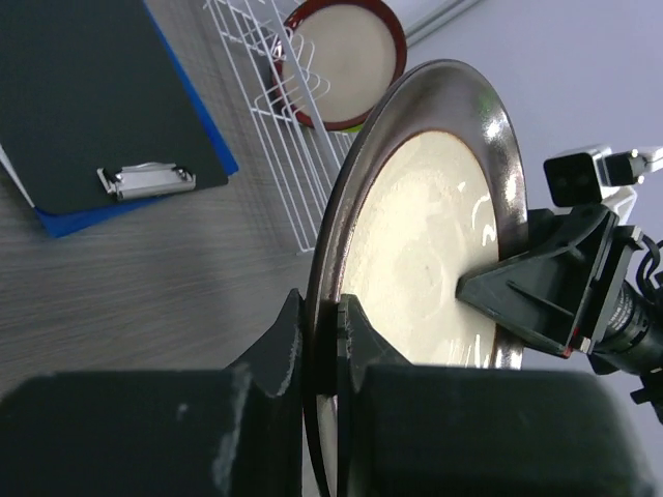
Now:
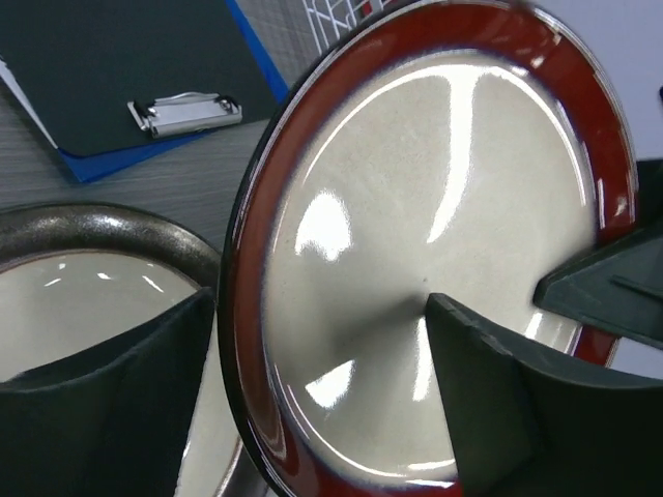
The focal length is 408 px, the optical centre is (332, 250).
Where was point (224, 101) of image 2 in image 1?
[180, 171]
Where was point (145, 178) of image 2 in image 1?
[108, 235]
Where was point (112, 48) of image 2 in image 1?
[86, 122]
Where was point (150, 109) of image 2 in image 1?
[117, 175]
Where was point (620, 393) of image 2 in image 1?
on the gripper
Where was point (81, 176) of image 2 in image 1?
[53, 232]
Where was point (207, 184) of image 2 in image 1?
[162, 242]
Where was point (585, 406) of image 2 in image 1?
on the gripper
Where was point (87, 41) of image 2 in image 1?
[66, 117]
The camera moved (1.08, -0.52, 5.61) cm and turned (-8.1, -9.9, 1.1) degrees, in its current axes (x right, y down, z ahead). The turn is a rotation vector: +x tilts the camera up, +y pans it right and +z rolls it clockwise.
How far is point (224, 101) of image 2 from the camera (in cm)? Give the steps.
Match in image 1: (180, 171)
Lens distortion: small
With the camera's turn undone = (180, 171) rotated by (8.1, 9.9, -1.1) degrees = (250, 117)
Disparity in x = 250 - 224 = 26 px
Pixels from centre = 250 - 332 = -82 px
Depth = (focal length * move right - pixels from centre * move ahead) / disparity = (408 * 1.08 - (-82) * 5.61) / 26 = (440.64 - (-460.02)) / 26 = 900.66 / 26 = 34.6 cm
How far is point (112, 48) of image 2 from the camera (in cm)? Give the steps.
Match in image 1: (86, 122)
Lens distortion: small
With the camera's turn undone = (86, 122) rotated by (8.1, 9.9, -1.1) degrees = (161, 73)
Disparity in x = 161 - 112 = 49 px
Pixels from centre = 161 - 332 = -171 px
Depth = (focal length * move right - pixels from centre * move ahead) / disparity = (408 * 1.08 - (-171) * 5.61) / 49 = (440.64 - (-959.31)) / 49 = 1399.95 / 49 = 28.6 cm
